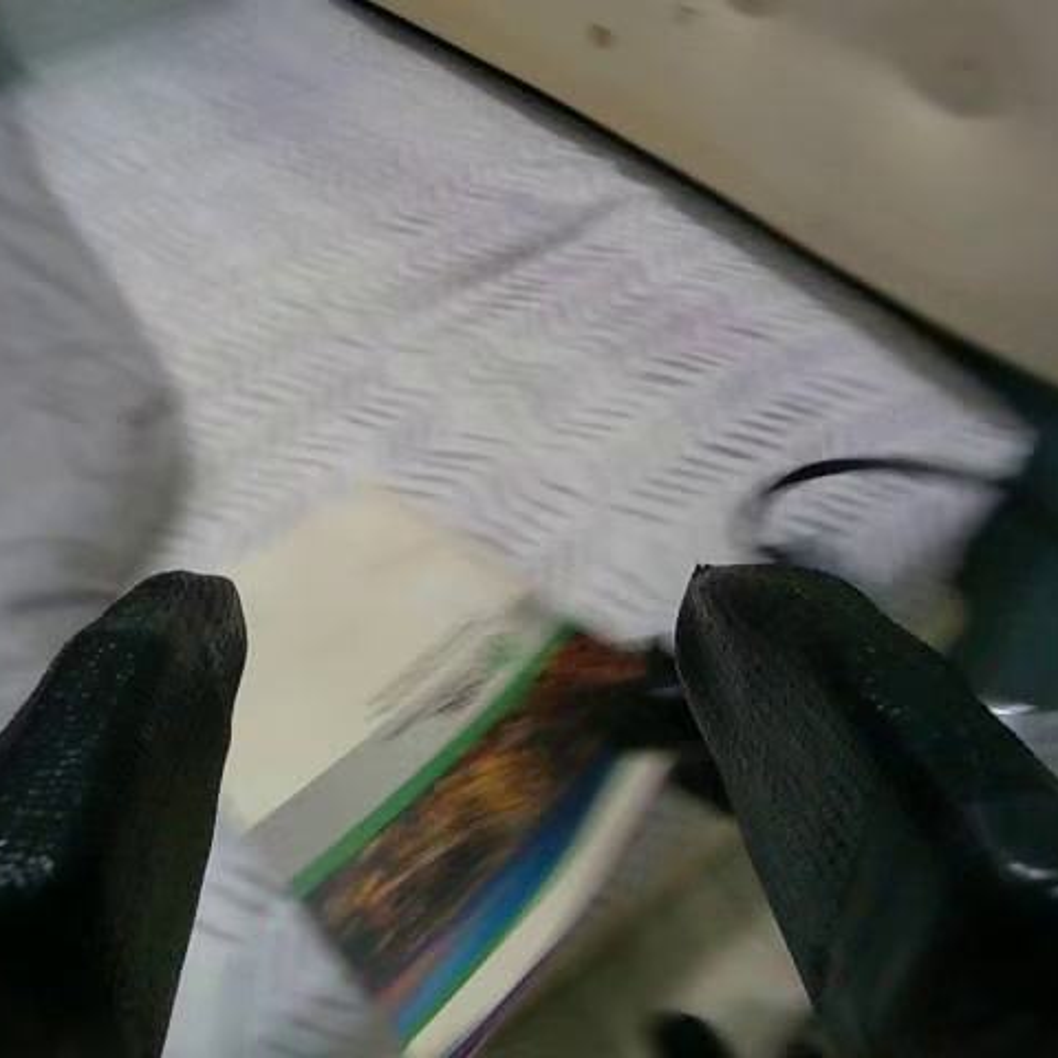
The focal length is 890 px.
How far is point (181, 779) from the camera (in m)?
0.078
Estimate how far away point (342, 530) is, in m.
0.558
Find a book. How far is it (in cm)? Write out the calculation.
Location: (426, 772)
Endpoints: (304, 904), (513, 576)
Size in pixels = √((513 - 304)² + (904 - 576)²) = 389 px
Actual size ≈ 21.2 cm
Distance = focal length × actual size / size in pixels = 890 × 21.2 / 389 = 48.5 cm
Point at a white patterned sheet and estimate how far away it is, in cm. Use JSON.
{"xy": [395, 276], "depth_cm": 69.8}
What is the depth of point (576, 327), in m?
0.647
